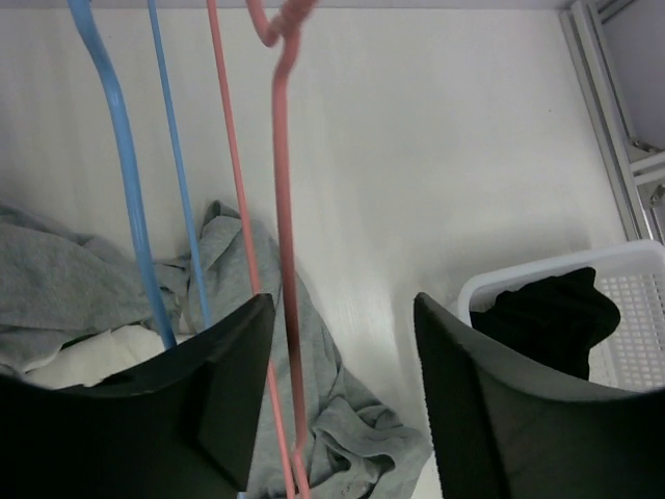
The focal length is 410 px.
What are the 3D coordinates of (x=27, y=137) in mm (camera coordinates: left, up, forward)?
(347, 125, 448)

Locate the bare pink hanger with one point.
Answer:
[283,208]

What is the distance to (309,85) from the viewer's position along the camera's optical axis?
1.812 feet

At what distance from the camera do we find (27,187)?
0.442 meters

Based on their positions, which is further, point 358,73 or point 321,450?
point 358,73

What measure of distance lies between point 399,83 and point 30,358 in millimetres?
554

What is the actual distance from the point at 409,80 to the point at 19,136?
502 millimetres

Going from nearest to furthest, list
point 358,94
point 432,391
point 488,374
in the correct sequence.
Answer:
point 488,374 → point 432,391 → point 358,94

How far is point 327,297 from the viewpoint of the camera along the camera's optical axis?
1.710 ft

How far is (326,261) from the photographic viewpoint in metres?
0.527

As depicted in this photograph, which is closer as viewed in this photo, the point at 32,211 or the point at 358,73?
the point at 32,211

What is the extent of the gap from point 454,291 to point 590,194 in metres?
0.313

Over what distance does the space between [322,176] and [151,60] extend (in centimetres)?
25.4

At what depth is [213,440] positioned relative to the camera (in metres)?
0.085

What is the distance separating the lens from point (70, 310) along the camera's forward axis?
0.398 meters

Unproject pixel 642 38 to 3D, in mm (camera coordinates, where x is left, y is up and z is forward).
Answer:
(-515, 356, 679)

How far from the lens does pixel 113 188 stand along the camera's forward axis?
466mm

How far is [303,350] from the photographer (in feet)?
1.548
